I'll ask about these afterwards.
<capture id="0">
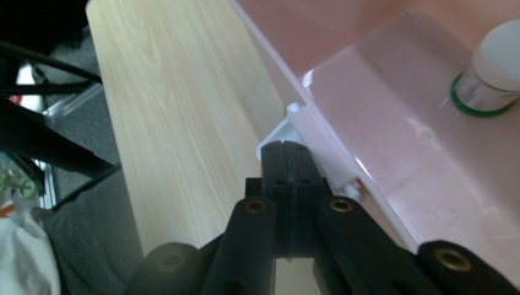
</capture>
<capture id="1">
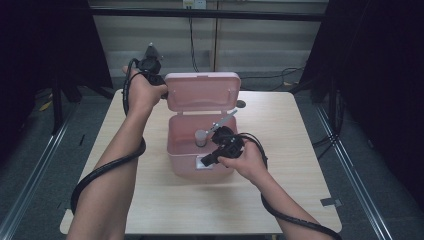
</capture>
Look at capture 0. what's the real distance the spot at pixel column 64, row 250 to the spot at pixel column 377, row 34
around 42.6 centimetres
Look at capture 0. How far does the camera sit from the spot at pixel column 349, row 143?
around 21.2 centimetres
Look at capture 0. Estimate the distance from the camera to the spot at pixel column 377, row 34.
around 23.2 centimetres
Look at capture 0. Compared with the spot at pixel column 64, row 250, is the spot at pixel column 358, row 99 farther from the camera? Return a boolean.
false
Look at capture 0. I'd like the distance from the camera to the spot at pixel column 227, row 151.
around 24.3 centimetres
